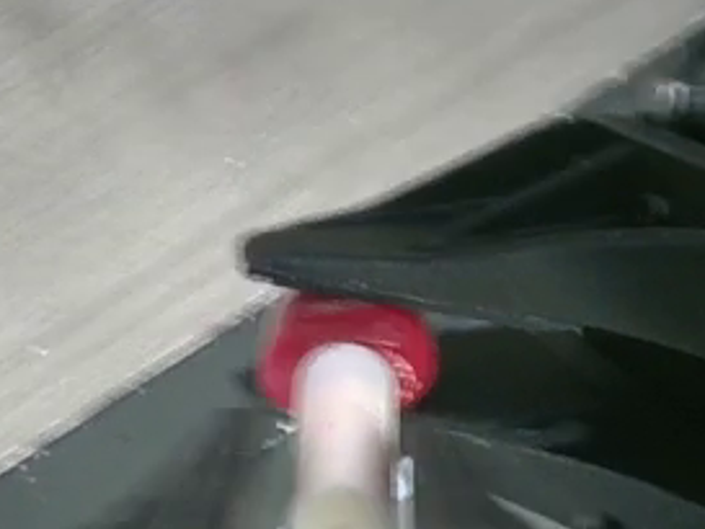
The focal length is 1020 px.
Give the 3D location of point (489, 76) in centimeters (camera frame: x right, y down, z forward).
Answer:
(5.5, -7.6, 41.3)

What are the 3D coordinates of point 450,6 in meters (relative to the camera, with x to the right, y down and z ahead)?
(0.038, -0.099, 0.394)

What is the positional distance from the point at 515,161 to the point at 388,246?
3.4 centimetres

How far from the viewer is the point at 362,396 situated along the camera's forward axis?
6.29 inches

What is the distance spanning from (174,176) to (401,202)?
0.609 feet

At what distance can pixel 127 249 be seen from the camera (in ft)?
1.247

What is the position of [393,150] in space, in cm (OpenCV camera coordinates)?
(1.7, -4.5, 40.8)

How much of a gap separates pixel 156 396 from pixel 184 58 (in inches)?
5.34

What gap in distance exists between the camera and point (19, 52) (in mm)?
339

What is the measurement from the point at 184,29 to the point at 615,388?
0.718 ft

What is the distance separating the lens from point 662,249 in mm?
159

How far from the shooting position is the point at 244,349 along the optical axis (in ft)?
1.364

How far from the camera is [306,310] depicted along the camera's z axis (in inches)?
7.27

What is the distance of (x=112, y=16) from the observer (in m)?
0.347

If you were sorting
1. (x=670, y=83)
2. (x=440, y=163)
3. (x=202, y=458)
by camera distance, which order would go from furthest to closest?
(x=670, y=83)
(x=440, y=163)
(x=202, y=458)

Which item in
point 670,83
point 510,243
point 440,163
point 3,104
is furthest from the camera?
point 670,83

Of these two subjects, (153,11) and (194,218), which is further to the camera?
(194,218)

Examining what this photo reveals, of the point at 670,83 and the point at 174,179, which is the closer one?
the point at 174,179

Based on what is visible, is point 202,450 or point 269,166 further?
point 269,166

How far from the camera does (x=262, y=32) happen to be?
1.211 feet

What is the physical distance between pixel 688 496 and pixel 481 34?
0.271 metres

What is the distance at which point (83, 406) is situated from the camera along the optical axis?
1.302ft

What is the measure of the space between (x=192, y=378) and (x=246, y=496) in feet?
0.974
